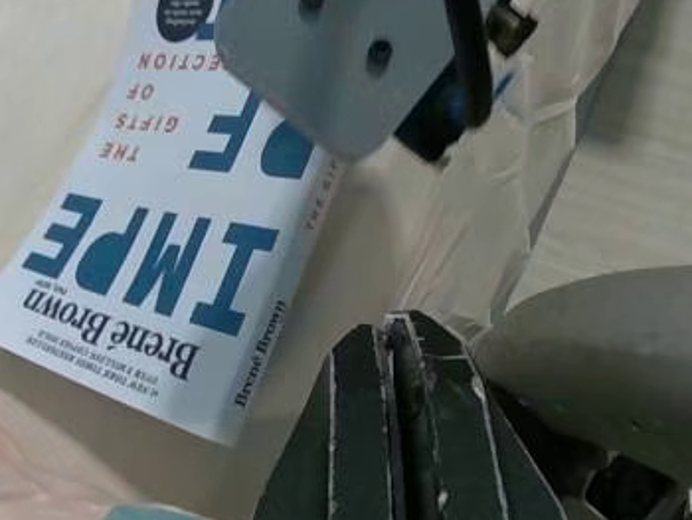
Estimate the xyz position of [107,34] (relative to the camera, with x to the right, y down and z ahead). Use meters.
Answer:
(-0.122, -0.115, 0.413)

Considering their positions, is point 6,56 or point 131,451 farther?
point 6,56

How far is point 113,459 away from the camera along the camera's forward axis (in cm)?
30.4

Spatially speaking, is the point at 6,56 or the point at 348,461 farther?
the point at 6,56

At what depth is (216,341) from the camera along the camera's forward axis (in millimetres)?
295

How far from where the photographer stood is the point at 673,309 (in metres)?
0.328

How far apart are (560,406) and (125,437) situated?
0.207m

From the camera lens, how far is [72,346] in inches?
12.48

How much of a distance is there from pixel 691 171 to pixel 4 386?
2.577ft

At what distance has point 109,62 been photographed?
1.322 ft

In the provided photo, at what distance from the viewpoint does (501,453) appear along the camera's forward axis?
0.079m

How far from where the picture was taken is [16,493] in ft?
0.821

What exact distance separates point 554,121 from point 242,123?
0.314m

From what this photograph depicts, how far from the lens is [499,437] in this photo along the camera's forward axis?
0.081 metres

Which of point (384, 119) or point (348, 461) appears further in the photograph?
point (384, 119)

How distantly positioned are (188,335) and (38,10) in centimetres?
23.2

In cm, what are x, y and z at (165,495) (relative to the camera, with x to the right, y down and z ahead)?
(-6.6, 8.6, 29.7)

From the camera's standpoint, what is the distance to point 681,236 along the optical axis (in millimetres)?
867

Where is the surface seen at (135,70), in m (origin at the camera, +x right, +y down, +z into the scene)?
(-0.100, -0.091, 0.386)

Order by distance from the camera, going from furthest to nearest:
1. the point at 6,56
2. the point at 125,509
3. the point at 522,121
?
the point at 522,121 > the point at 6,56 > the point at 125,509

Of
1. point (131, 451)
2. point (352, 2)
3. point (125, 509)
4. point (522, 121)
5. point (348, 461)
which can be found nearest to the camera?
point (348, 461)

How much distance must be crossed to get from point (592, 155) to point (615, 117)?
60 millimetres

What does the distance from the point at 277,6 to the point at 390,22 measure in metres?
0.024
